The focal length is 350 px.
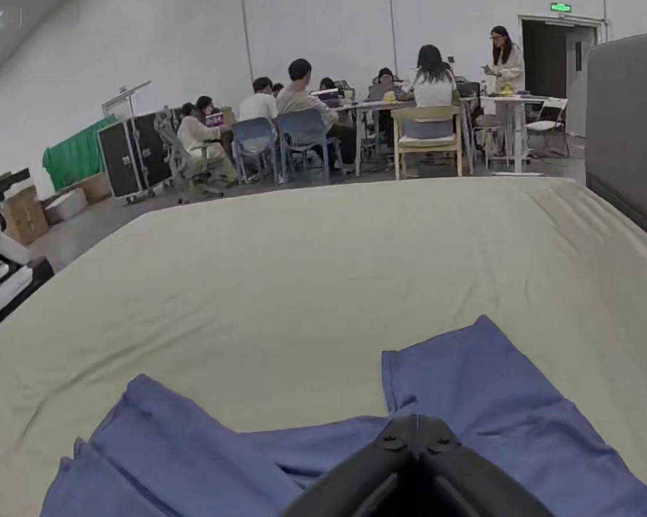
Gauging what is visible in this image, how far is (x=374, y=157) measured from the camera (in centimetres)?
442.9

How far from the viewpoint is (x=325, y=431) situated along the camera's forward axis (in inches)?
14.44

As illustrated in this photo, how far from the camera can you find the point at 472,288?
0.558m

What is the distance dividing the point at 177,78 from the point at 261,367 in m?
7.428

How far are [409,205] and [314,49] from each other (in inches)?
217.26

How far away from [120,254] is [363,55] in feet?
17.568

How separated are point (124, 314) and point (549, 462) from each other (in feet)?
2.761

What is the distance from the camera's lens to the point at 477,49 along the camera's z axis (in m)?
4.606

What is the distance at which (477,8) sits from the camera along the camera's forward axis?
429.4cm

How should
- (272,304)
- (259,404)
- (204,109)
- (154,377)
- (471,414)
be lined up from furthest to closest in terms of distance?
1. (204,109)
2. (272,304)
3. (154,377)
4. (259,404)
5. (471,414)

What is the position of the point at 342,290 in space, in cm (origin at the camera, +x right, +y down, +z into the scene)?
(3.4, 5.8, 64.0)

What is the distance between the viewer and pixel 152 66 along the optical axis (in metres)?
6.204

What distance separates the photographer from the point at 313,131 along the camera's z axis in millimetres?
3119

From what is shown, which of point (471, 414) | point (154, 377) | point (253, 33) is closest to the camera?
point (471, 414)

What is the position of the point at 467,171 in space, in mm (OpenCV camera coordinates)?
(1430, -909, 3263)

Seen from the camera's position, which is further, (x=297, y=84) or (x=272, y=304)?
(x=297, y=84)

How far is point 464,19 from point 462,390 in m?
6.037

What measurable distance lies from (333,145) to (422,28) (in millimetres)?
3181

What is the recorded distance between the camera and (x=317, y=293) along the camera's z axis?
0.649 m

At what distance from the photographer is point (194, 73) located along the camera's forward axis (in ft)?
19.910

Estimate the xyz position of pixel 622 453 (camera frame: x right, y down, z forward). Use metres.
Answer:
(0.292, 0.204, 0.223)

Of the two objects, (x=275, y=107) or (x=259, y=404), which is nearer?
(x=259, y=404)

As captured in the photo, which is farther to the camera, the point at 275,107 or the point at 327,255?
the point at 275,107
